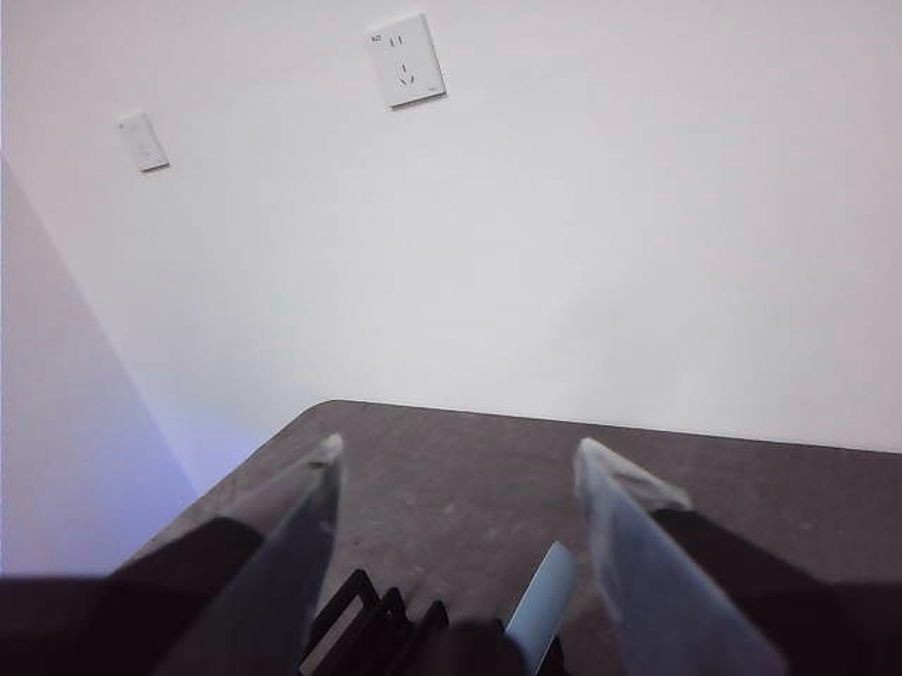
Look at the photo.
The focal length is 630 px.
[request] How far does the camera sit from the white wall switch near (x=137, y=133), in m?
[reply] Along the camera's viewing axis, the white wall switch near (x=137, y=133) is 1.012m out.
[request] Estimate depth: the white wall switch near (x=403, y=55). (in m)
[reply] Relative to the camera, the white wall switch near (x=403, y=55) sits at a depth of 0.727m.
